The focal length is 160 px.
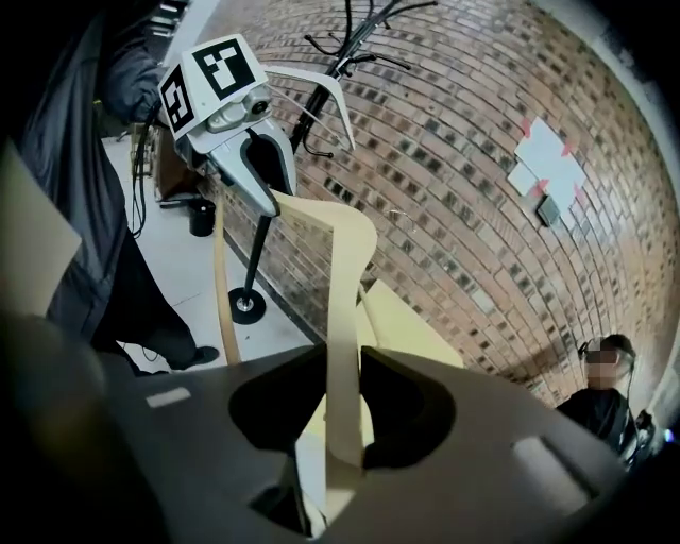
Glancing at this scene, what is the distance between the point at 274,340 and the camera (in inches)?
38.48

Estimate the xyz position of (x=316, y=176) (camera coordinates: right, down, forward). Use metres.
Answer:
(-0.126, -0.432, 0.699)

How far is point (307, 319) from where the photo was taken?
106.9 centimetres

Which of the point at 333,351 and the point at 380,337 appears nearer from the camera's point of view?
the point at 333,351

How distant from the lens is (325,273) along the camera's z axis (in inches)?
33.88

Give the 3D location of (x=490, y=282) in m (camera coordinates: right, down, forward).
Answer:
(0.574, 0.055, 0.494)

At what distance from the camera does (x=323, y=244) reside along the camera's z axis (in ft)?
2.65

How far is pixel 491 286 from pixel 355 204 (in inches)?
25.64

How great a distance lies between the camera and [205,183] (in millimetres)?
1247

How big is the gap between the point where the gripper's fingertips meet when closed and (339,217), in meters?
0.12

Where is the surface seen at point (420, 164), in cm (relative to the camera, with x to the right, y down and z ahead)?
(28.1, -37.7, 49.1)

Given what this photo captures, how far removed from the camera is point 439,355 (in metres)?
0.55

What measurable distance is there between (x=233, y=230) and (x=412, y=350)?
1478 mm

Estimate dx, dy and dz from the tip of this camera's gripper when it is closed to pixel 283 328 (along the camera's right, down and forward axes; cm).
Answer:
(-41.4, 37.9, 95.6)

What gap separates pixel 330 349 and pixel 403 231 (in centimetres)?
59.7

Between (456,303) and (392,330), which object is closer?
(392,330)

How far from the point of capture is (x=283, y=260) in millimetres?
991

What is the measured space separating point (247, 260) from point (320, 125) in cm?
108.1

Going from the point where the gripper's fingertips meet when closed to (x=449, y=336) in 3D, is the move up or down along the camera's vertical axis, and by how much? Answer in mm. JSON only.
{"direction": "down", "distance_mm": 266}

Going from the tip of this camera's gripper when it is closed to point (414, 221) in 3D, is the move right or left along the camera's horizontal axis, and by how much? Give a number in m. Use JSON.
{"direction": "right", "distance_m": 0.283}

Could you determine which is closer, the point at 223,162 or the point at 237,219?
the point at 223,162

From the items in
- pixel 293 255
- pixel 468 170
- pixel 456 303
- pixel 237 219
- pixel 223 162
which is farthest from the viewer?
pixel 237 219

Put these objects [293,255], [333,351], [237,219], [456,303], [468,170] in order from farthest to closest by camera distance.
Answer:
[237,219]
[293,255]
[456,303]
[468,170]
[333,351]

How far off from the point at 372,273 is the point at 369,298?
7.01 inches

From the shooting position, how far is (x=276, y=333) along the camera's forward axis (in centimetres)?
101.9

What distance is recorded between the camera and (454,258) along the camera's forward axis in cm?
54.3

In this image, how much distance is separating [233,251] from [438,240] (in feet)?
4.93
